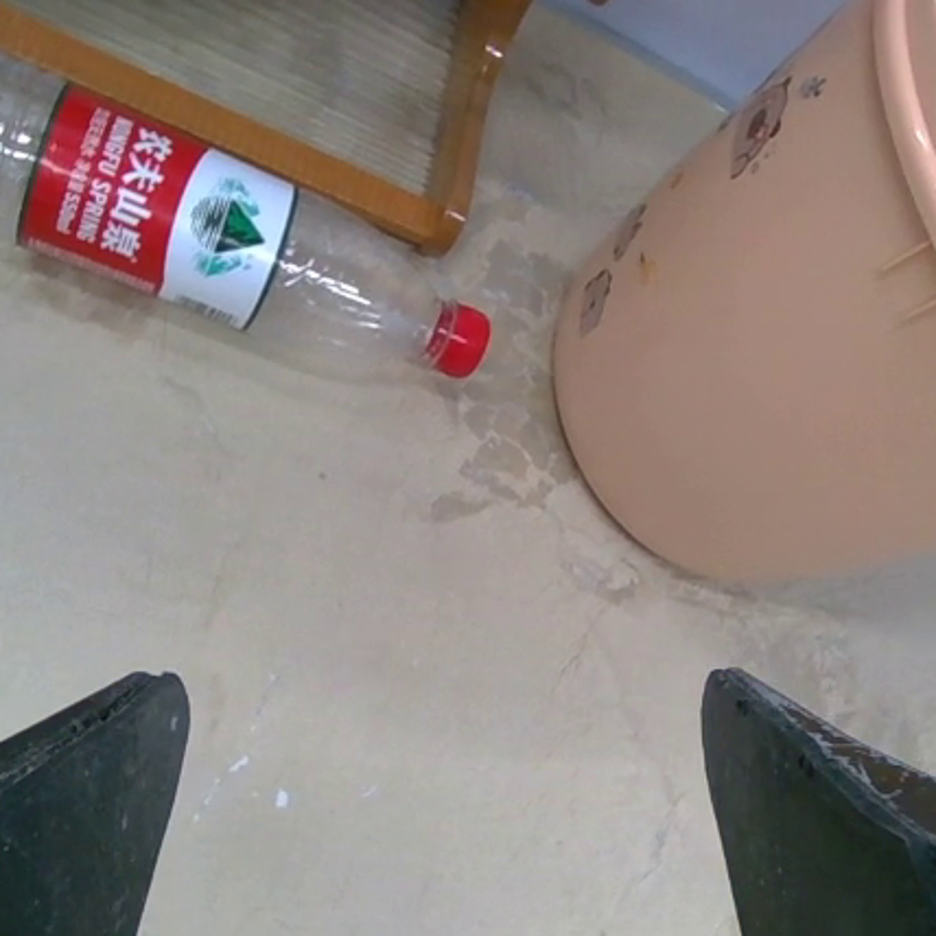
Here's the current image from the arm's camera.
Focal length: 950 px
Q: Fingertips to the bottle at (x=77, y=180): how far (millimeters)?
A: 277
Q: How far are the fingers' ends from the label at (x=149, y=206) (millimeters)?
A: 270
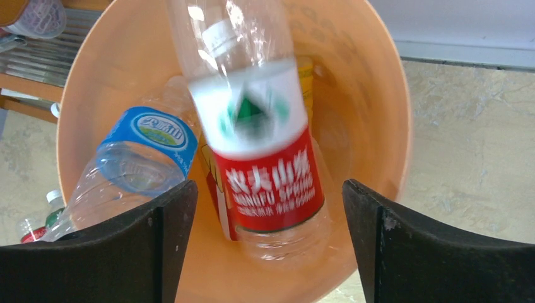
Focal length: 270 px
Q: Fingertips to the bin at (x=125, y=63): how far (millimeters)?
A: 172
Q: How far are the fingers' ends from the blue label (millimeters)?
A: 113
